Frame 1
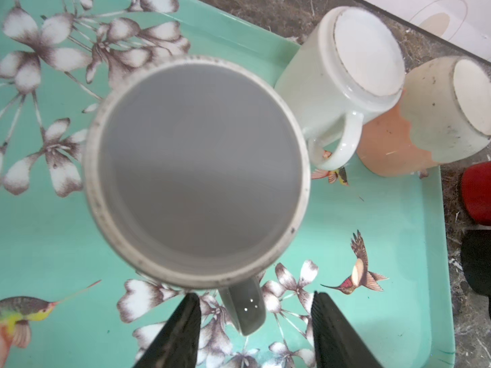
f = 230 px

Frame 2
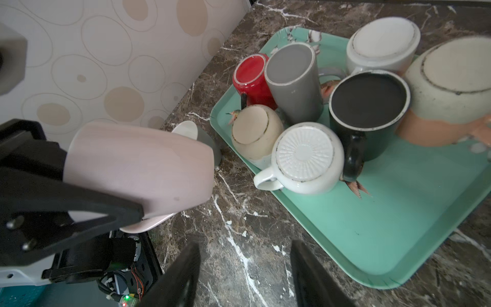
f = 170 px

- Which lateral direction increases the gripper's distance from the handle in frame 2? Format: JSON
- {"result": "left"}
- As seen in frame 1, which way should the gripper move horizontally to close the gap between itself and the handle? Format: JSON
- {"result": "right"}
